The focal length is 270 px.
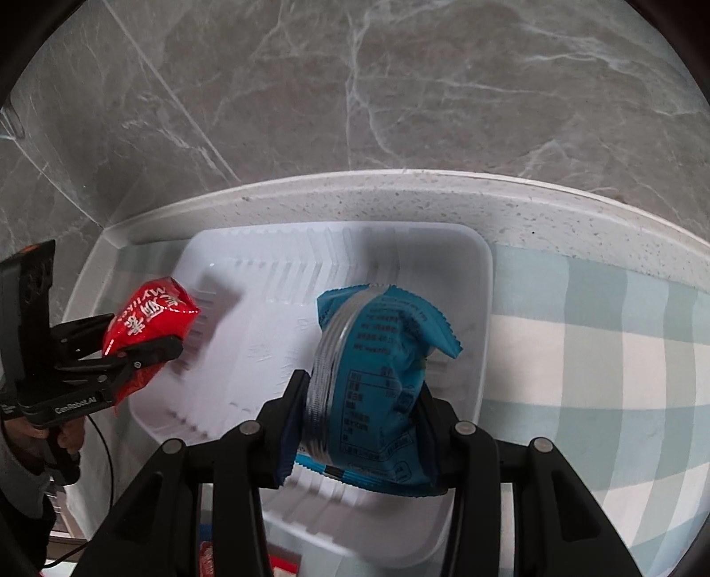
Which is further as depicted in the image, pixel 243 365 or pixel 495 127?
pixel 243 365

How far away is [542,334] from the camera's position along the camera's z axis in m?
0.14

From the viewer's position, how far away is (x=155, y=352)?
152 mm

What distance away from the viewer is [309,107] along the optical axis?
123mm

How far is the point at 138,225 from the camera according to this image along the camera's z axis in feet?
0.94

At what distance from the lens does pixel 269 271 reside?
224mm

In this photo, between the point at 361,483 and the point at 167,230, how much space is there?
35.1 cm

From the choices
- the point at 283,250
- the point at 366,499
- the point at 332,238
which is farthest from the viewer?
the point at 283,250

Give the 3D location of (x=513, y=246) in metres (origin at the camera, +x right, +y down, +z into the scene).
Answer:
(0.107, -0.041, 0.161)

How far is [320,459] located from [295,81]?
17.9cm

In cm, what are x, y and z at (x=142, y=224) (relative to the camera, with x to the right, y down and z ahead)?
(-30.0, -11.4, 28.0)

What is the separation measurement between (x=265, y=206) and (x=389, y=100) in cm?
12.9

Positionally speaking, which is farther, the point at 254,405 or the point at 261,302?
the point at 261,302

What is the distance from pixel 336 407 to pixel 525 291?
0.14m

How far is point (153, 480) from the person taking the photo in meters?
0.05

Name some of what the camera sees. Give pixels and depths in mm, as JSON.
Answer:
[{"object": "red packet", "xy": [147, 315], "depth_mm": 153}, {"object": "blue snack packet", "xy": [377, 377], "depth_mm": 85}, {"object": "tray", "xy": [266, 320], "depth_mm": 205}]

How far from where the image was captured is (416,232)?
0.17 metres

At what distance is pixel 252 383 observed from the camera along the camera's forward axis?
0.19 meters
